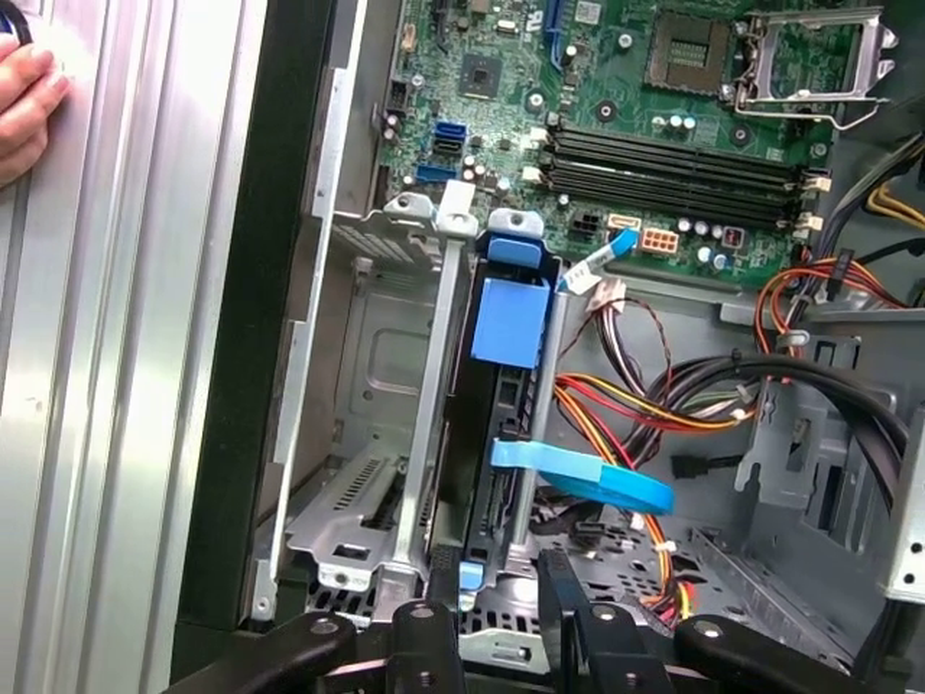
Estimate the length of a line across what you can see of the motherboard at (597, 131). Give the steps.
Actual size ≈ 24.4 cm
Opposite edges: (381, 118), (830, 146)
Size in pixels = sqrt((830 - 381)^2 + (146 - 118)^2) = 450 px
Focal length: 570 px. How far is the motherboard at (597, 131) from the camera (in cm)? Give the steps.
Distance from the camera = focal length * actual size / size in pixels = 570 * 24.4 / 450 = 30.9 cm
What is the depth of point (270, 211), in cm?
16.5
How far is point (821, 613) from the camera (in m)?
0.254
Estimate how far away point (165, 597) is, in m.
0.354
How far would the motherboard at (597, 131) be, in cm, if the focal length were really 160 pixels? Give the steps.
Distance from the camera = focal length * actual size / size in pixels = 160 * 24.4 / 450 = 8.7 cm
